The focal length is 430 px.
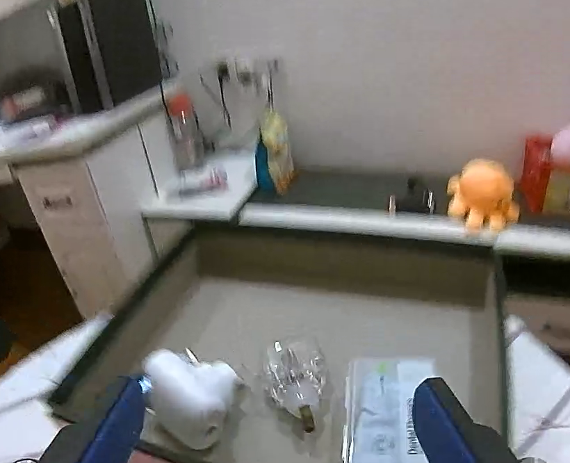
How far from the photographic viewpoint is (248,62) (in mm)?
1271

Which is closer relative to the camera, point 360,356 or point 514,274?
point 360,356

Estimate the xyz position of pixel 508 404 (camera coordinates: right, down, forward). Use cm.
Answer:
(12.2, 9.0, 19.5)

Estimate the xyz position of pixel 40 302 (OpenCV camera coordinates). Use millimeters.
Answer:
(-1049, 286, 1611)

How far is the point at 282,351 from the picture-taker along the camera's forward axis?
0.315 m

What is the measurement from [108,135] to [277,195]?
0.507 metres

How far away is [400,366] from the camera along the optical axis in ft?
0.840

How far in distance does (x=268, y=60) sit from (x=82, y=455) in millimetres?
1312

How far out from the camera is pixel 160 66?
4.213 feet

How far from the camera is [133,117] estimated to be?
1.144 m

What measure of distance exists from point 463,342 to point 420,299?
0.193 feet

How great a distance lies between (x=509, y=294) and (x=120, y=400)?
3.427ft

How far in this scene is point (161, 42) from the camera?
1.303 m

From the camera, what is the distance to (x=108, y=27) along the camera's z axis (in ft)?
3.431

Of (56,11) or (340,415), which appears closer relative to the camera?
(340,415)

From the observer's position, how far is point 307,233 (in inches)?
14.83

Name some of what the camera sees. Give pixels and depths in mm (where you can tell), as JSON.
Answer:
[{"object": "white plug adapter", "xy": [190, 395], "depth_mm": 239}, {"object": "clear bottle", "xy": [294, 372]}, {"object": "clear plastic case", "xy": [386, 424]}]

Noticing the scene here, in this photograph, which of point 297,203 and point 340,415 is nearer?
point 340,415
